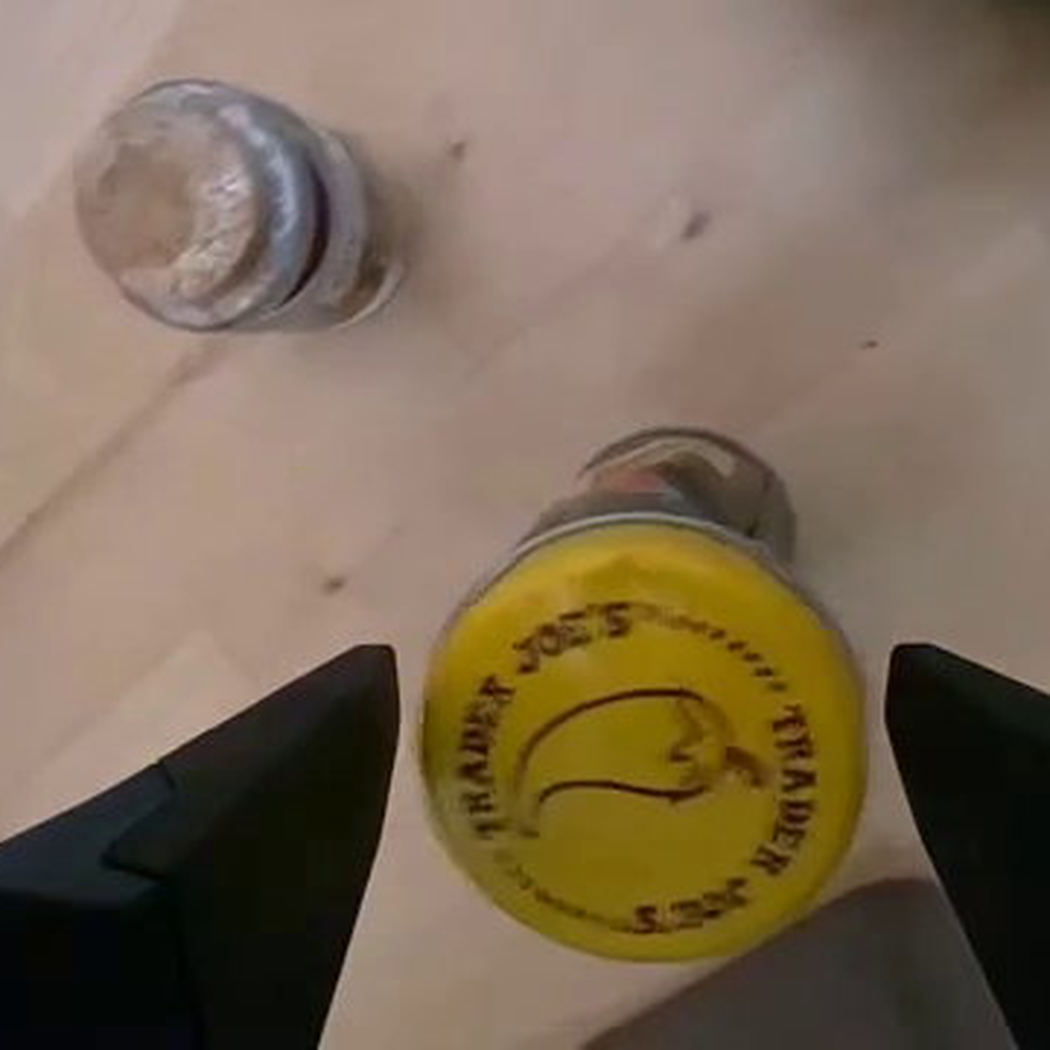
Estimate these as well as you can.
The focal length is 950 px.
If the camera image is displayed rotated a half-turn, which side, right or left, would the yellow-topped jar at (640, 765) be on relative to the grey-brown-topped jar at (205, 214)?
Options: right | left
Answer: left
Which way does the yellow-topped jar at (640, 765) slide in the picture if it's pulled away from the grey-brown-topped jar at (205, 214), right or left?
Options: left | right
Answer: right
